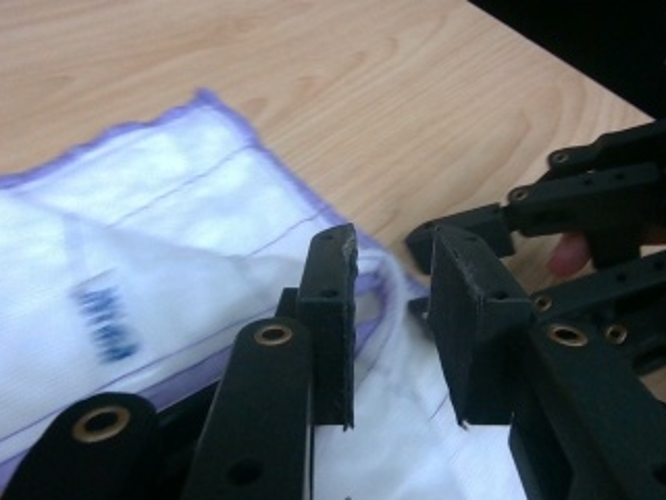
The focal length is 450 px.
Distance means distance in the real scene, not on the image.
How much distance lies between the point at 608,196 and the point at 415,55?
18.4 centimetres

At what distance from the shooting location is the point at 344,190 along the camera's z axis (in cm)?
21.3

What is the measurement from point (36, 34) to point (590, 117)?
1.079ft

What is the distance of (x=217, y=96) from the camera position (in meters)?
0.233

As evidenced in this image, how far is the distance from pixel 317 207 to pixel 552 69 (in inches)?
9.18

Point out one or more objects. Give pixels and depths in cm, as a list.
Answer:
- cloth [117, 282]: 15.7 cm
- small blue label [105, 323]: 14.8 cm

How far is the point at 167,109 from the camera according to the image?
0.222 metres

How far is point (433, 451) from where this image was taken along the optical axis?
15.2 cm

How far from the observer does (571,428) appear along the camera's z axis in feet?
0.179

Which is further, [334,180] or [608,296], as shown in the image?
[334,180]

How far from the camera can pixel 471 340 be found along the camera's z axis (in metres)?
0.075

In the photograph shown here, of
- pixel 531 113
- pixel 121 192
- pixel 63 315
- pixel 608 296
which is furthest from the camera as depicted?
pixel 531 113

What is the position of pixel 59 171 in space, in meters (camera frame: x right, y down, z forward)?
(-0.110, -0.031, 0.186)

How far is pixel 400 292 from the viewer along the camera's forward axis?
7.11 inches

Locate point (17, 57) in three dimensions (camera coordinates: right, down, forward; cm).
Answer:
(-15.1, -9.3, 22.2)

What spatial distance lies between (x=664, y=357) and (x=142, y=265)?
0.165 metres

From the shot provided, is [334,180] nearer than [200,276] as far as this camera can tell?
No

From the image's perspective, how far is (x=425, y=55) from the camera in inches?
11.67
